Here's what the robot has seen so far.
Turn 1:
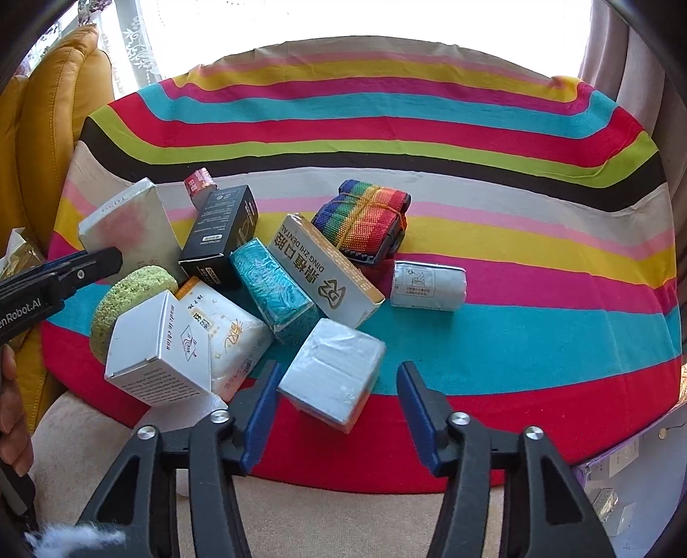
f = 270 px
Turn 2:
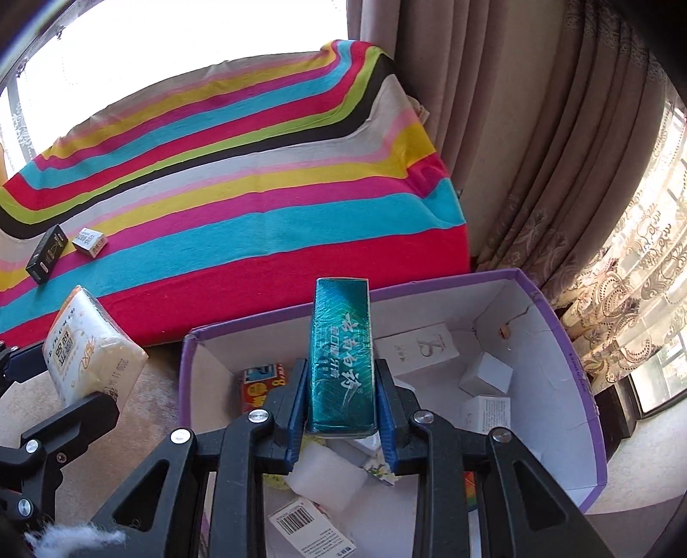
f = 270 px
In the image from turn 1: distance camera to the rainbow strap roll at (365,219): 17.2 centimeters
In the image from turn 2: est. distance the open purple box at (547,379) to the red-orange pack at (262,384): 27.4 centimeters
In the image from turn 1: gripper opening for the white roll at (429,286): 2.8 centimeters
